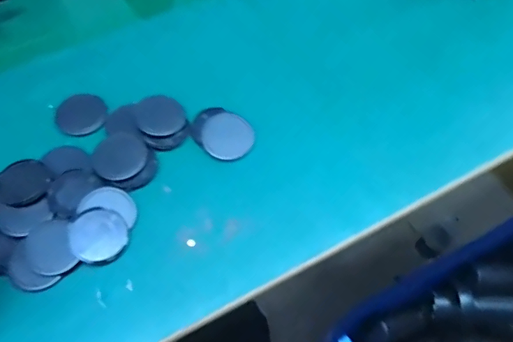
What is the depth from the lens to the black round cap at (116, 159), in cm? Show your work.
Edges: (91, 156), (148, 155)
Actual size across the view ≈ 5.4 cm
Size in the image = √((148 − 91)² + (156 − 155)²) = 57 px
Focal length ≈ 480 px
Depth = focal length × actual size ÷ size in the image = 480 × 5.4 ÷ 57 = 45.5 cm
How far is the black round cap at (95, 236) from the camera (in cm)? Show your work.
Edges: (67, 236), (129, 236)
Actual size across the view ≈ 5.5 cm
Size in the image = 129 − 67 = 62 px
Depth = focal length × actual size ÷ size in the image = 480 × 5.5 ÷ 62 = 42.6 cm
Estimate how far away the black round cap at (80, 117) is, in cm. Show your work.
Edges: (55, 115), (106, 115)
Actual size across the view ≈ 5.2 cm
Size in the image = 106 − 55 = 51 px
Depth = focal length × actual size ÷ size in the image = 480 × 5.2 ÷ 51 = 48.9 cm
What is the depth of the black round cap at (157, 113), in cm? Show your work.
Edges: (134, 115), (186, 115)
Actual size across the view ≈ 5.2 cm
Size in the image = 186 − 134 = 52 px
Depth = focal length × actual size ÷ size in the image = 480 × 5.2 ÷ 52 = 48.0 cm
